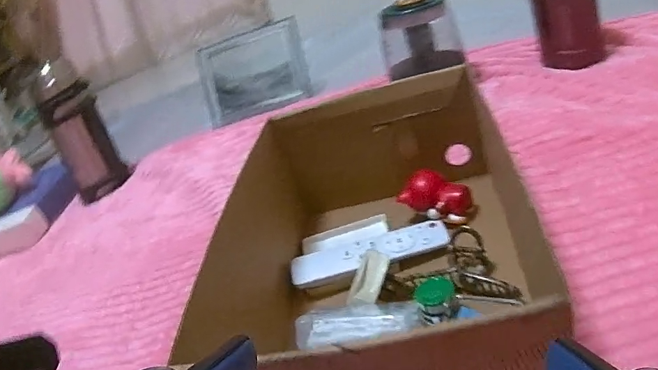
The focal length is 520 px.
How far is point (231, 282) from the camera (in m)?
0.359
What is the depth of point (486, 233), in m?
0.484
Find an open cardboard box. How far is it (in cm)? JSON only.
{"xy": [264, 184], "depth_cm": 47.2}
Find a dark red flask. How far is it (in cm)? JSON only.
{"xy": [563, 10], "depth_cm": 72.5}
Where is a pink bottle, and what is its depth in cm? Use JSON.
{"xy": [83, 142], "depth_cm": 84.8}
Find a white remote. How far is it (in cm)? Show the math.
Location: (369, 253)
Edges: (290, 276), (448, 233)
Size in the image = √((448 − 290)² + (276 − 233)²) = 164 px
True size ≈ 15.0 cm
Distance = focal length × true size / size in the image = 520 × 15.0 / 164 = 47.6 cm
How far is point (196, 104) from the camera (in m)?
1.227
